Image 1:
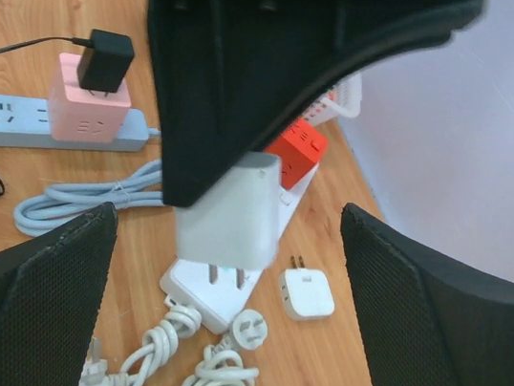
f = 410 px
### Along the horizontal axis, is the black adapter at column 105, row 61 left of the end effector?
yes

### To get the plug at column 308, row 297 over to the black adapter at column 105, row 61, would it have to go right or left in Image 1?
left

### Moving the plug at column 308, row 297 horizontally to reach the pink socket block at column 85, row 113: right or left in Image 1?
left

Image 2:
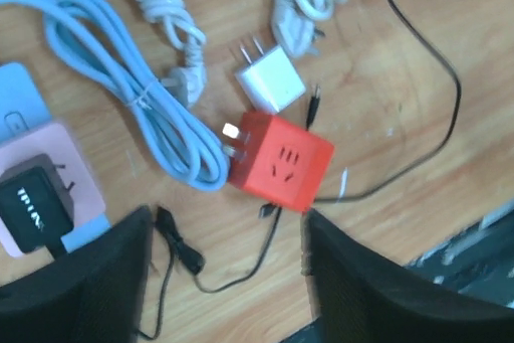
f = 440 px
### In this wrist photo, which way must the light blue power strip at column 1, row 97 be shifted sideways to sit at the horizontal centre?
right

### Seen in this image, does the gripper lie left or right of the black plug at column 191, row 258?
right

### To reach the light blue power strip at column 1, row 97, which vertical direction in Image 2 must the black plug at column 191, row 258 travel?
up

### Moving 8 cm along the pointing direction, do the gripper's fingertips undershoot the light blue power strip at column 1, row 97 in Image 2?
yes

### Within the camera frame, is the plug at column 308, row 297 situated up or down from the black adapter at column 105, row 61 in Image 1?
down

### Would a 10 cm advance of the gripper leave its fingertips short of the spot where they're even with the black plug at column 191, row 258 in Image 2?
no

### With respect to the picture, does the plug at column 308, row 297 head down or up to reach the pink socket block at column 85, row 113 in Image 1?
up

